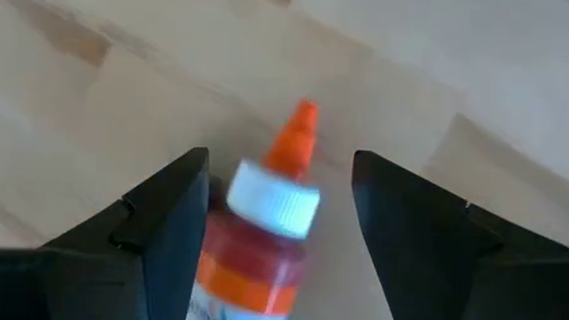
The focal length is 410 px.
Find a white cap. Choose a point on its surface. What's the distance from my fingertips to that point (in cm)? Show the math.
Where the fingertips would meet: at (288, 171), depth ≈ 11.0 cm
White cap: at (271, 201), depth ≈ 11.7 cm
Forward = object depth - fingertip depth = 11.7 - 11.0 = 0.7 cm
Right of the fingertips ≈ -0.4 cm
Down from the fingertips ≈ 1.0 cm
Straight-line distance = √(forward² + right² + down²) = √(0.7² + (-0.4)² + 1.0²) = 1.3 cm
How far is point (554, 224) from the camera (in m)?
0.128
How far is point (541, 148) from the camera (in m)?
0.130
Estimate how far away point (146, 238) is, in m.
0.060
